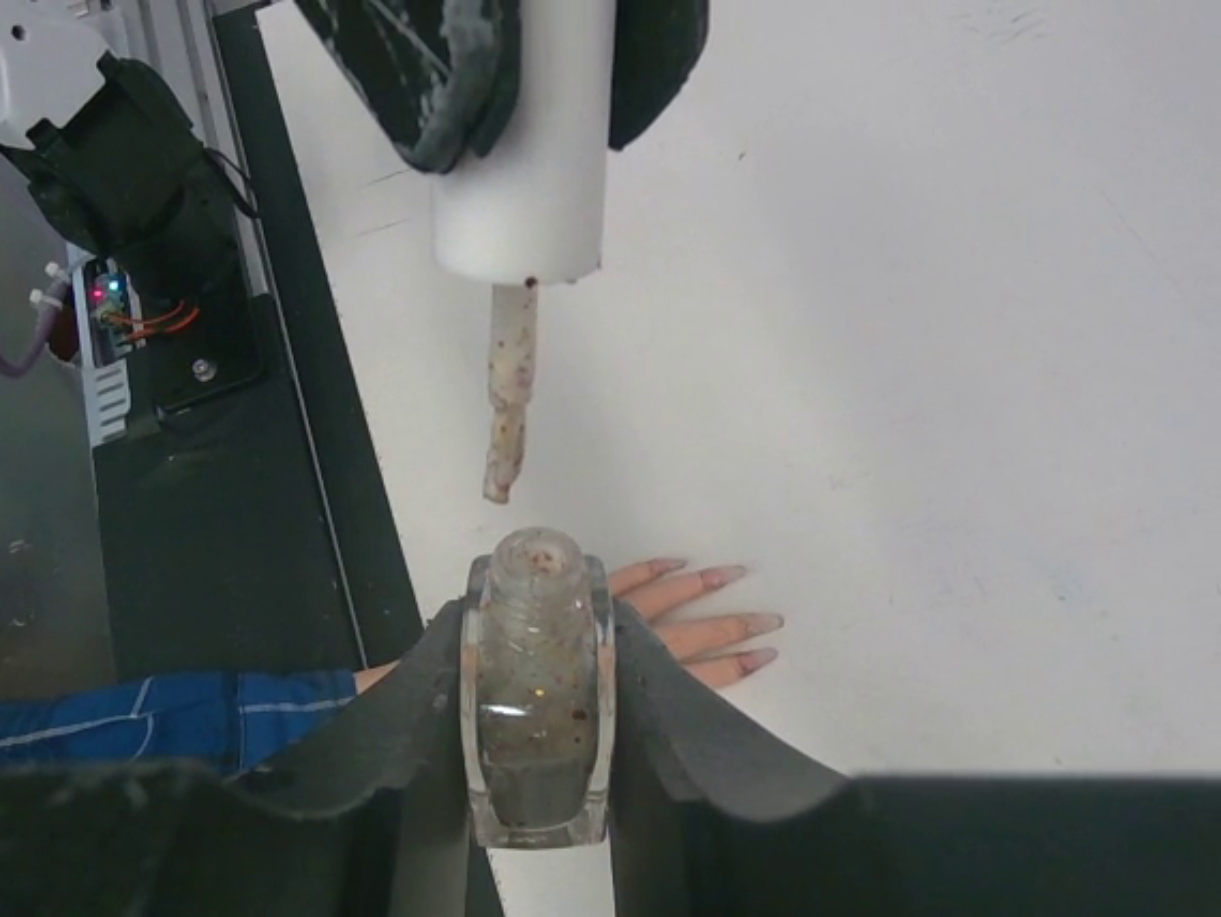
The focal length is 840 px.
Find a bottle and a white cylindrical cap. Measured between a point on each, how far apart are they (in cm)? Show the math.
Bottle: at (538, 605), depth ≈ 11.1 cm
White cylindrical cap: at (515, 213), depth ≈ 7.2 cm
Gap in the image plane ≈ 3.8 cm
Depth gap = 11.1 − 7.2 = 3.9 cm
Distance = √(gap in the image plane² + depth gap²) = √(3.8² + 3.9²) = 5.4 cm
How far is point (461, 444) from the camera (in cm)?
47.2
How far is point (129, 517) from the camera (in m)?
0.47
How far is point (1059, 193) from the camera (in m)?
0.48
